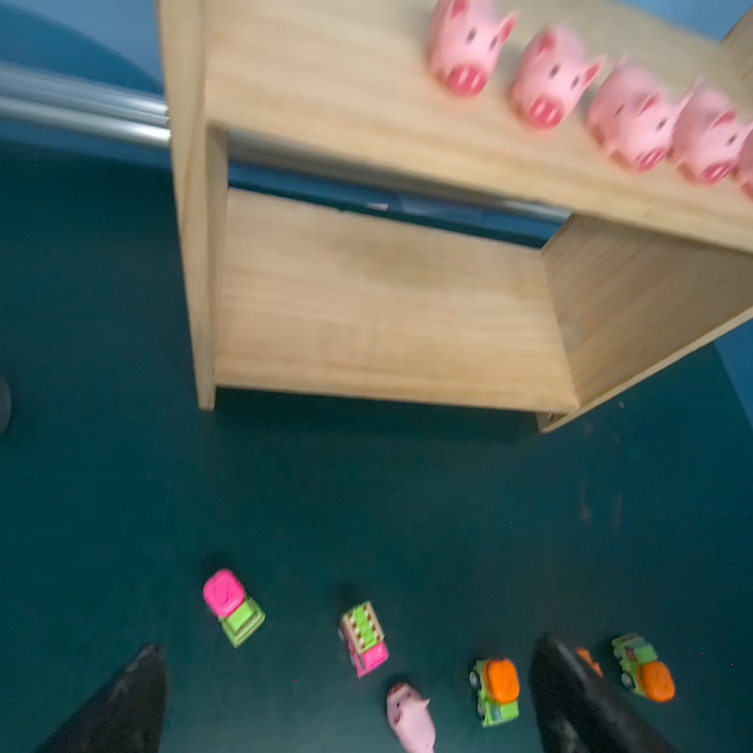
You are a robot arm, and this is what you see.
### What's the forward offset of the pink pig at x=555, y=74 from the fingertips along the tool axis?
0.176 m forward.

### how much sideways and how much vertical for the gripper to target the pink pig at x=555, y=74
Slide 0.099 m right and 0.133 m up.

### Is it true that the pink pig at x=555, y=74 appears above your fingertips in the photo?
Yes.

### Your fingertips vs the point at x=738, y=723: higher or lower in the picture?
In the picture, the fingertips appear higher than the point at x=738, y=723.

